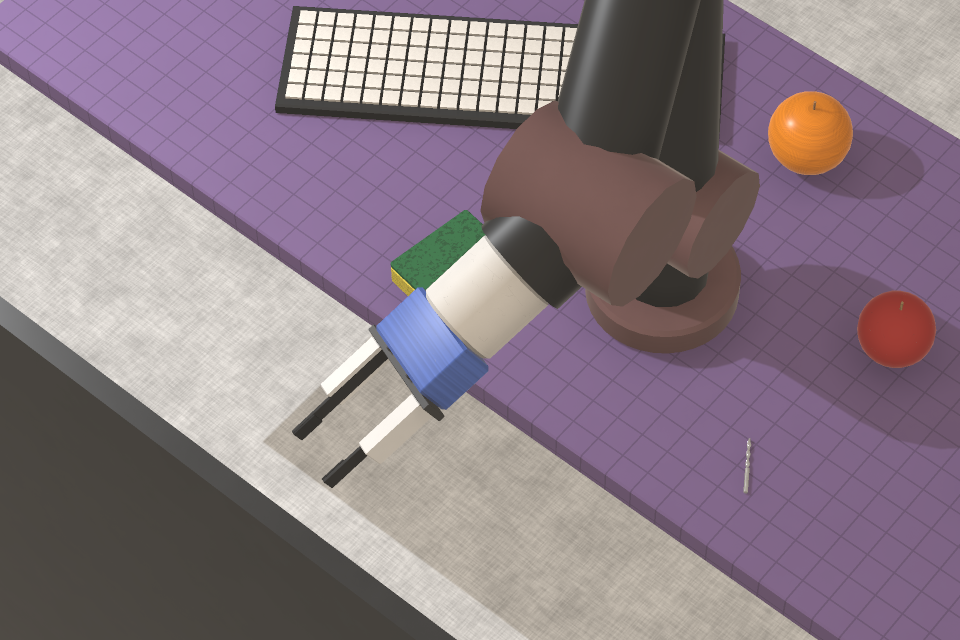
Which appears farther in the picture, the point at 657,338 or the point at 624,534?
the point at 624,534

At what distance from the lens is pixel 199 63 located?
100.57 inches

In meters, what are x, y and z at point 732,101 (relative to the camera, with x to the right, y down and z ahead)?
(0.248, -0.214, 2.517)

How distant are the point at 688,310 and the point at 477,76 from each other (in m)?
0.35

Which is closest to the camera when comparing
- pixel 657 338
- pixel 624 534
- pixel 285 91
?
pixel 657 338

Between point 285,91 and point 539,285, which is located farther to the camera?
point 285,91

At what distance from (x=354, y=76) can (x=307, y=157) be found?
99 millimetres

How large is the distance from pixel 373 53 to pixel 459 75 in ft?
0.29

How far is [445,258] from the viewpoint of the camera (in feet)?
7.81

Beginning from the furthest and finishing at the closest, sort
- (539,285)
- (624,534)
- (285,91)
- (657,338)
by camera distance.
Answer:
1. (624,534)
2. (285,91)
3. (657,338)
4. (539,285)

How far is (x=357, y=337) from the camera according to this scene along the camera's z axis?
3281mm

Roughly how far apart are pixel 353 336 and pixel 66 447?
3.531 feet

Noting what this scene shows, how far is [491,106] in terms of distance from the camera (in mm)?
2497

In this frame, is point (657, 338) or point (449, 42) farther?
point (449, 42)

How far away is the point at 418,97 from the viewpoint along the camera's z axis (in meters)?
2.50

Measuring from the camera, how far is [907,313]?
2296 millimetres

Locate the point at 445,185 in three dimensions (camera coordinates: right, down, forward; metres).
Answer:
(-0.033, -0.129, 2.465)

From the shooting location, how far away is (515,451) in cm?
318.2

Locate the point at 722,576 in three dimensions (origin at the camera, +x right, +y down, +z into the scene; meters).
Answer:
(0.291, 0.308, 3.080)

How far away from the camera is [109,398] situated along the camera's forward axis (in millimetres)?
2082

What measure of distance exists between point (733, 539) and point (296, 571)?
1.383ft

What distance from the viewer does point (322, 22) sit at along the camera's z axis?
256.0 cm

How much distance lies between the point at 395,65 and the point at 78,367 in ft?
1.88
